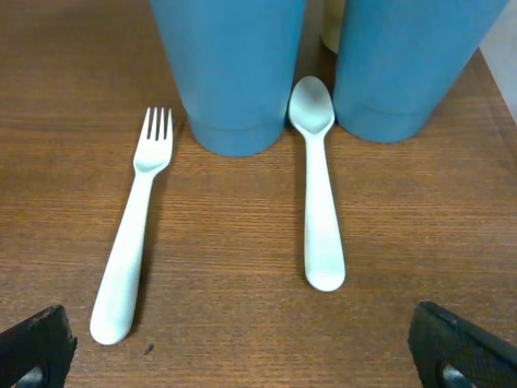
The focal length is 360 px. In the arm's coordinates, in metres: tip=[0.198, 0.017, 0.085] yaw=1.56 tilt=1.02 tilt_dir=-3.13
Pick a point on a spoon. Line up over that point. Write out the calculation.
Spoon: at (310, 113)
Going straight down, the gripper lands at: (250, 368)
Offset right in the image ≈ 0.044 m
Offset up in the image ≈ 0.165 m
Image right, in the arm's axes = (cos(yaw), sin(yaw)) = (cos(1.56), sin(1.56)) = (0.011, 1.000)
Image up, in the arm's axes = (-sin(yaw), cos(yaw)) = (-1.000, 0.011)
Move = offset right × image right + offset up × image up = 0.044 × (0.011, 1.000) + 0.165 × (-1.000, 0.011) = (-0.165, 0.046) m
Target = tip + move = (0.198, 0.017) + (-0.165, 0.046) = (0.033, 0.063) m
Length of the move = √((-0.165)² + 0.046²) = 0.171 m
Lined up before moving (within 0.02 m)? 0.171 ≥ 0.02, so no
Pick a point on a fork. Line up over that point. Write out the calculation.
Fork: at (114, 307)
Going straight down, the gripper lands at: (250, 368)
Offset right in the image ≈ -0.072 m
Offset up in the image ≈ 0.027 m
Image right, in the arm's axes = (cos(yaw), sin(yaw)) = (cos(1.56), sin(1.56)) = (0.011, 1.000)
Image up, in the arm's axes = (-sin(yaw), cos(yaw)) = (-1.000, 0.011)
Move = offset right × image right + offset up × image up = -0.072 × (0.011, 1.000) + 0.027 × (-1.000, 0.011) = (-0.028, -0.072) m
Target = tip + move = (0.198, 0.017) + (-0.028, -0.072) = (0.170, -0.055) m
Length of the move = √((-0.028)² + (-0.072)²) = 0.077 m
Lined up before moving (within 0.02 m)? 0.077 ≥ 0.02, so no
